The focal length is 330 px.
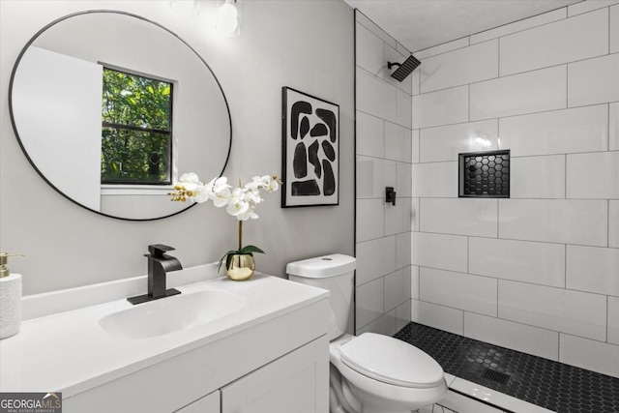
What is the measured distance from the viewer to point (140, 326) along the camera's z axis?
3.31 ft

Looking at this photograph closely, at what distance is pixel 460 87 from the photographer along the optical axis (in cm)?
253

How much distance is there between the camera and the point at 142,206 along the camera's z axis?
114 cm

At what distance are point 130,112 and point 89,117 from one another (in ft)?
0.41

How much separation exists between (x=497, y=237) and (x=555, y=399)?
1026mm

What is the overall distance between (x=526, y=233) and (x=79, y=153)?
8.44ft

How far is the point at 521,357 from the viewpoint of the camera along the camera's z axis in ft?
7.27

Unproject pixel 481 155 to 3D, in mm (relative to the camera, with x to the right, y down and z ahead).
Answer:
(1277, -381, 2424)

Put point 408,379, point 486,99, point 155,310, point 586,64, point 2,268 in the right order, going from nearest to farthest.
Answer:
point 2,268 < point 155,310 < point 408,379 < point 586,64 < point 486,99

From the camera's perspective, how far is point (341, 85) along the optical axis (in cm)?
204

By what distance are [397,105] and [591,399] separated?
2.18 meters

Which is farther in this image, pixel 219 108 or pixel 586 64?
pixel 586 64

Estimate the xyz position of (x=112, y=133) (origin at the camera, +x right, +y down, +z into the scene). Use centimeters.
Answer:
(-64, -24, 106)

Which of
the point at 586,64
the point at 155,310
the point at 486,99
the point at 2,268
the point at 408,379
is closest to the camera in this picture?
the point at 2,268

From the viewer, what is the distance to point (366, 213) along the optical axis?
224 centimetres

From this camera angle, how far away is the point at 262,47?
60.9 inches

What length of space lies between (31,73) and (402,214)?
238 cm

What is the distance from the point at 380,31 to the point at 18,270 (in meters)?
2.45

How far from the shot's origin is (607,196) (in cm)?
199

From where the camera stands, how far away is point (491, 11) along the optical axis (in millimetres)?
2168

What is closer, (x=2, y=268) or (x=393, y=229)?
(x=2, y=268)

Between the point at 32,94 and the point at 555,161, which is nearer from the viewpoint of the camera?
the point at 32,94

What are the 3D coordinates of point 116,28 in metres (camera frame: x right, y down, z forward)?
(-0.63, -0.58, 1.07)
